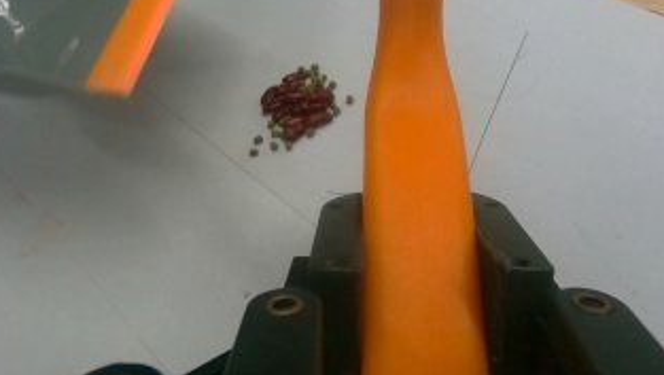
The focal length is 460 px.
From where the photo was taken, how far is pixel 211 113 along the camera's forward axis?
29.0 centimetres

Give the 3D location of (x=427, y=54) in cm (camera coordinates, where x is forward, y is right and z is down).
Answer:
(12.5, 2.6, -3.6)

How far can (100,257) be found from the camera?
0.762ft

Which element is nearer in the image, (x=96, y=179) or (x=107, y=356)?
(x=107, y=356)

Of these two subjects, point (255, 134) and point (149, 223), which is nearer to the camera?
point (149, 223)

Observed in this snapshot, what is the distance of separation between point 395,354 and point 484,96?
24.2 centimetres

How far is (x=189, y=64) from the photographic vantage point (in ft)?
1.055

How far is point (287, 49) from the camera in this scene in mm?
325

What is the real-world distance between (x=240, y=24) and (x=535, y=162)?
0.229m

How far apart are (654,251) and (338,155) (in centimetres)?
16.9

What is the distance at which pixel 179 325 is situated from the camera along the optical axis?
0.207m

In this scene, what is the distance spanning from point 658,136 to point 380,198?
24.5cm

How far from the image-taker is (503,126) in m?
0.268

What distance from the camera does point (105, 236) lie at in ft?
0.786

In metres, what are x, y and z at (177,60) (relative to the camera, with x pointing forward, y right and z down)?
(0.326, -0.104, -0.086)

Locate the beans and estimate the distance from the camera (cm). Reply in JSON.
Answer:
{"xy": [295, 104], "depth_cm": 28.3}

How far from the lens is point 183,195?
25.2 centimetres

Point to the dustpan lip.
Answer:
(136, 24)

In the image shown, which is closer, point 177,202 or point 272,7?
point 177,202
